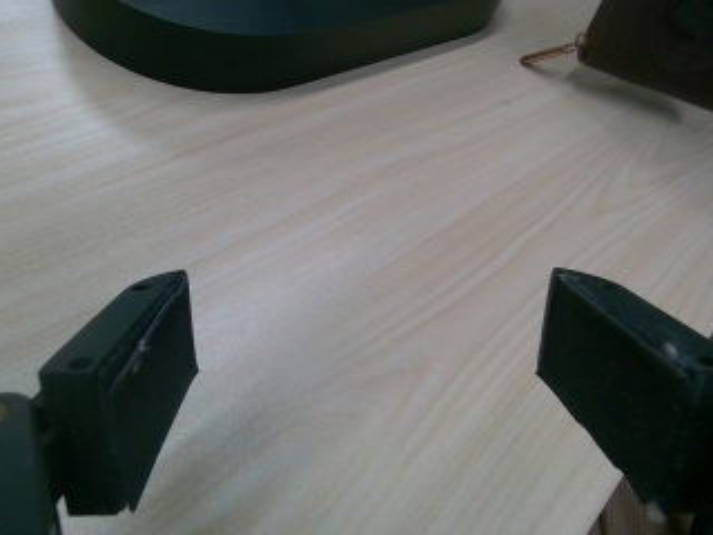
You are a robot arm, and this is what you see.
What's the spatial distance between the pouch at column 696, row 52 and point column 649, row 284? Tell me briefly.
Best guess: 0.150 metres.

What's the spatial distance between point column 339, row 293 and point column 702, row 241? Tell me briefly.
Best guess: 0.207 metres.

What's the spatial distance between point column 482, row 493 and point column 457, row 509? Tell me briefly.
Best guess: 0.010 metres.

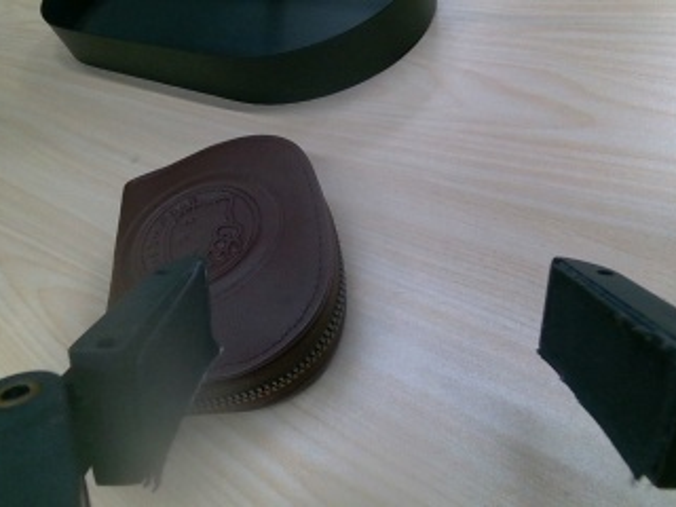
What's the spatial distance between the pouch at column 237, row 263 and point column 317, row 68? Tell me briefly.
Best guess: 0.119 metres.

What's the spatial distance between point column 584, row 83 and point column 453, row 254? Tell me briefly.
Best guess: 0.103 metres.

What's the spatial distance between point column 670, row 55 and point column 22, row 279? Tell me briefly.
Best guess: 0.307 metres.

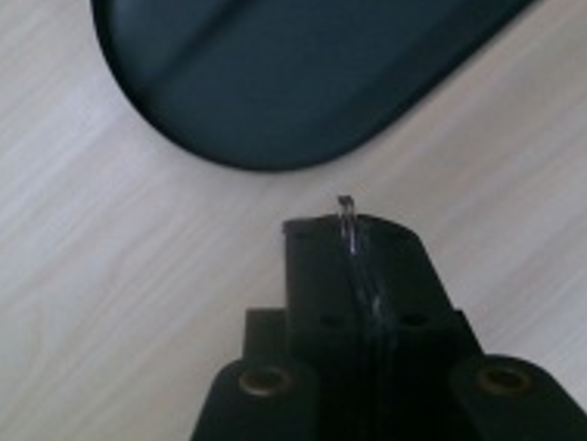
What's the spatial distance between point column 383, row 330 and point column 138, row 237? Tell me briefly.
Best guess: 0.258 metres.

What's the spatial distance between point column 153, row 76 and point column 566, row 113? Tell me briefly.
Best guess: 0.198 metres.

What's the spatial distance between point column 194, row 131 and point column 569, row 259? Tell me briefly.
Best guess: 0.196 metres.

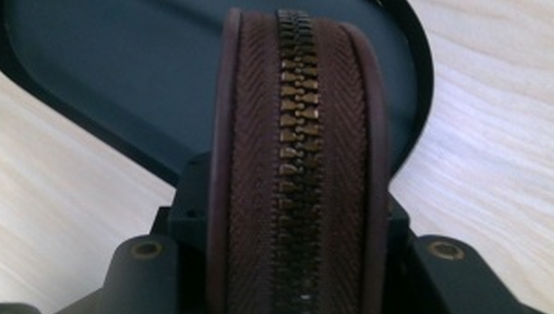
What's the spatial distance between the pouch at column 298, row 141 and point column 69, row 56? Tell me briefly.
Best guess: 0.250 metres.

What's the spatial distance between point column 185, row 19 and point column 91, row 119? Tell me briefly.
Best guess: 0.090 metres.

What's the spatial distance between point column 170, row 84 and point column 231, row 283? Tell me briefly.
Best guess: 0.201 metres.

